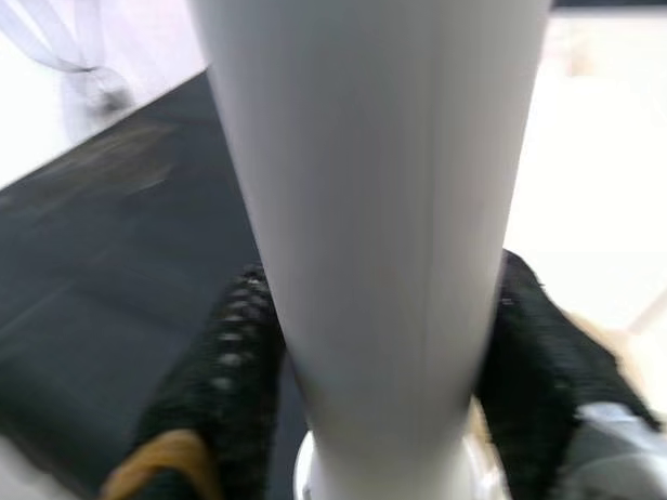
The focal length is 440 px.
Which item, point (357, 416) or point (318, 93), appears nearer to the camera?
point (318, 93)

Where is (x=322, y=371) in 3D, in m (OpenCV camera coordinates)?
(-0.002, 0.019, 0.068)

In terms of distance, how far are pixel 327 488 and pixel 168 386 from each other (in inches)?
1.98

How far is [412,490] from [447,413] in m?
0.023

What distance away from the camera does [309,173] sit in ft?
0.166

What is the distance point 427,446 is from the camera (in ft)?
0.256

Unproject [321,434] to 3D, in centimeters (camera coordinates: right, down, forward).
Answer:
(-0.2, 3.5, 8.3)

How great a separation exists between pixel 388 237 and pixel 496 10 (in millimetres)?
26

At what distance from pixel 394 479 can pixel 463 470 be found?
0.061 feet

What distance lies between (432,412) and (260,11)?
0.204 feet

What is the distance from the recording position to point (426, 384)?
0.065m

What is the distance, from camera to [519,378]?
0.210 feet

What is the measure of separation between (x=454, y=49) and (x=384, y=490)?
7.8 centimetres

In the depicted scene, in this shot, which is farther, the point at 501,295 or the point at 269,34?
the point at 501,295

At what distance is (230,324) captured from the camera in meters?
0.068

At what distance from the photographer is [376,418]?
71mm

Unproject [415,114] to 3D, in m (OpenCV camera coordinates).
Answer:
(0.009, -0.015, 0.048)

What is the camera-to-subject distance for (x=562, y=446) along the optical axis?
0.190ft

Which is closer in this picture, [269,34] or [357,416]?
[269,34]

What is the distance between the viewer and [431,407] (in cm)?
7.0

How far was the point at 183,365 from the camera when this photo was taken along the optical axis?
63mm
